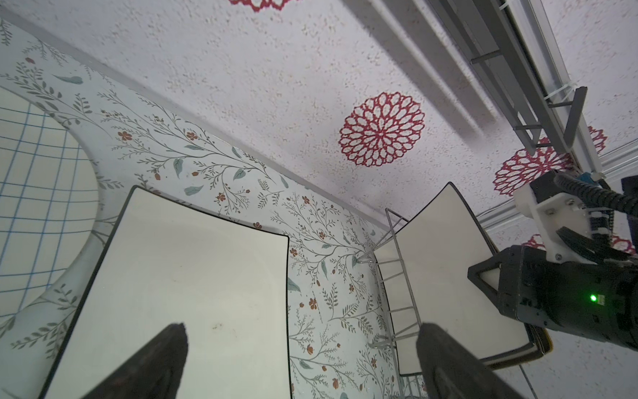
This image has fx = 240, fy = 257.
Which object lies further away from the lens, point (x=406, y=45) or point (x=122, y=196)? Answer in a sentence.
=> The farther one is point (x=406, y=45).
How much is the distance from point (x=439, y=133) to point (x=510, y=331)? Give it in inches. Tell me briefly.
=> Close to 14.3in.
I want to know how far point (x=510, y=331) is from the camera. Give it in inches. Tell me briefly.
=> 10.9in from the camera.
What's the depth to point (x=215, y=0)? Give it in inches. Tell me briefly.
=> Roughly 12.6in from the viewpoint.
